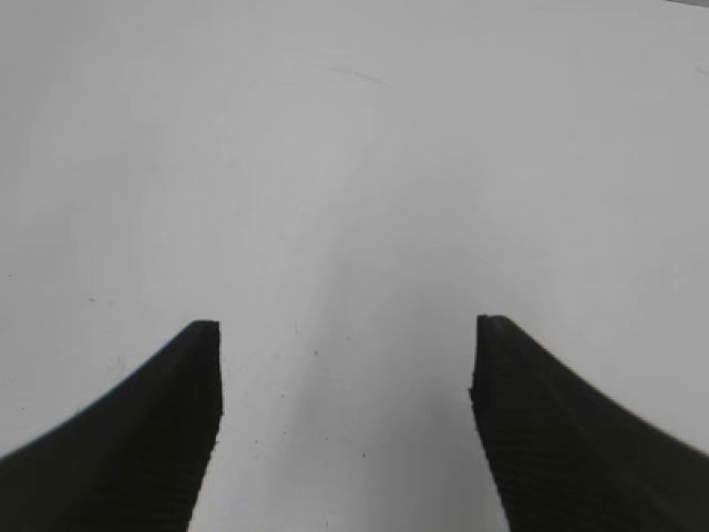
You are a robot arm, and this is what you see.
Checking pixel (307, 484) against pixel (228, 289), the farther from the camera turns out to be pixel (228, 289).
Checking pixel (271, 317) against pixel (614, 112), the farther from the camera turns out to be pixel (614, 112).
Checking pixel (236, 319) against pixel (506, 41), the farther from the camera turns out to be pixel (506, 41).
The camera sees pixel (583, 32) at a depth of 40.7 cm.
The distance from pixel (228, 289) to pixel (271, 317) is 3.0 cm.
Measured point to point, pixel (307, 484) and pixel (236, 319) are 9.1 cm apart.
